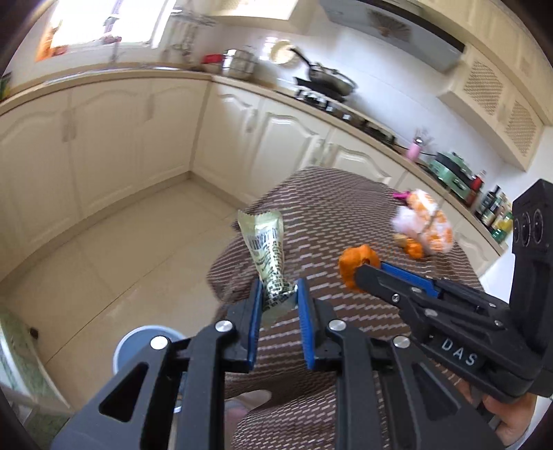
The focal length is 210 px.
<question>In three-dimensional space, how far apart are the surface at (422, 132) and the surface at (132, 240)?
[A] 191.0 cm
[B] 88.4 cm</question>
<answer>A</answer>
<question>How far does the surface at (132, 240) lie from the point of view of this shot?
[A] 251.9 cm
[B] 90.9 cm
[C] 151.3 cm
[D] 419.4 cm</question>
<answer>B</answer>
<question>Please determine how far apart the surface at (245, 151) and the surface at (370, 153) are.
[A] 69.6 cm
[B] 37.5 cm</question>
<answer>A</answer>
